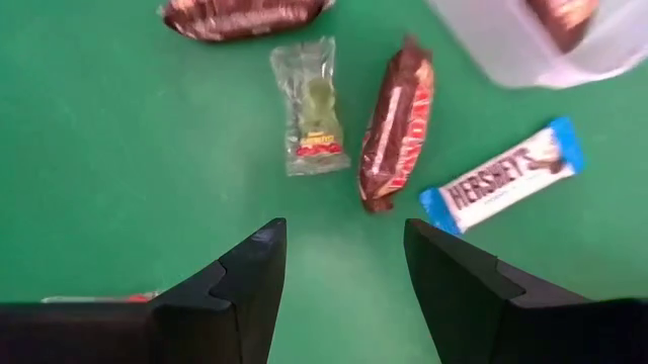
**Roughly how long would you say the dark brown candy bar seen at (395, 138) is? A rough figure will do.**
About 4 in

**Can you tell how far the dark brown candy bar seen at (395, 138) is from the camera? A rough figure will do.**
About 7 in

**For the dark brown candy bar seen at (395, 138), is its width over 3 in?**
No

